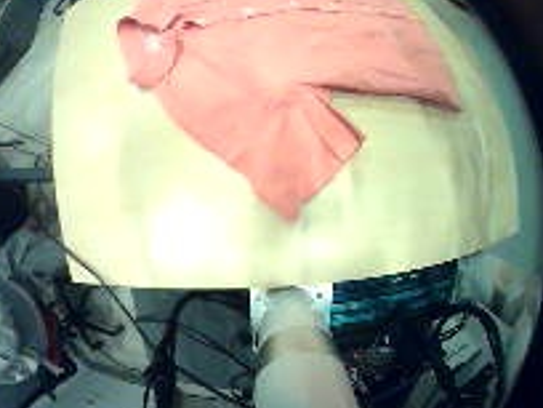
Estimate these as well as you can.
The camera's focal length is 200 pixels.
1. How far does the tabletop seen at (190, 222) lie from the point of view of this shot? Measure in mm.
Maybe 266 millimeters.
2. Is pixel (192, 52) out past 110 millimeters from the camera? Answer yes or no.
yes
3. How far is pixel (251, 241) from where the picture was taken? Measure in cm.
27.4 centimeters from the camera.
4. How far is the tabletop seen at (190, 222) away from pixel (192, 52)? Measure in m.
~0.265 meters
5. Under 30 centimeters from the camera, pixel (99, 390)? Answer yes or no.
no
